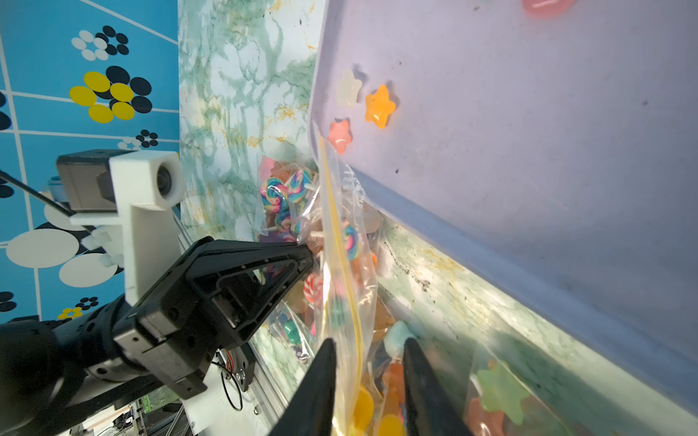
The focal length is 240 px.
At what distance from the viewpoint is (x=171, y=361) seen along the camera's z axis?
0.149m

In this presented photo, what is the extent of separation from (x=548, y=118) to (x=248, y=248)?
0.189m

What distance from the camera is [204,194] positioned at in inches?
15.17

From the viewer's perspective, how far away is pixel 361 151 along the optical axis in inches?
6.40

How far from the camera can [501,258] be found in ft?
0.383

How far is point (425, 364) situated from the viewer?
0.256ft

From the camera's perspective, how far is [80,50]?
36.5cm

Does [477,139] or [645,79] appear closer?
[645,79]

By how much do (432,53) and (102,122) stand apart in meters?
0.561

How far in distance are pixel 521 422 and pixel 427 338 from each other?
58mm

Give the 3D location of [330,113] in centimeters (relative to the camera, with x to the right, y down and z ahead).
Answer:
(-2.2, -6.7, 17.6)

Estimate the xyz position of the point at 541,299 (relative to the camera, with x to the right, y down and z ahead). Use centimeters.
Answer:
(7.6, 3.4, 10.4)

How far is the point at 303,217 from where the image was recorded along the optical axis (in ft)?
0.605

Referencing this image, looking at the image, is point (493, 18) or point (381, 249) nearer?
point (493, 18)

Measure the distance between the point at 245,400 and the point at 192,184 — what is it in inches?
13.07

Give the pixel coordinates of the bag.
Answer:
[342, 226]

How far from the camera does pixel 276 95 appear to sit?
228 millimetres

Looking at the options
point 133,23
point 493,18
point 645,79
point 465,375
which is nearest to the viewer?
point 645,79
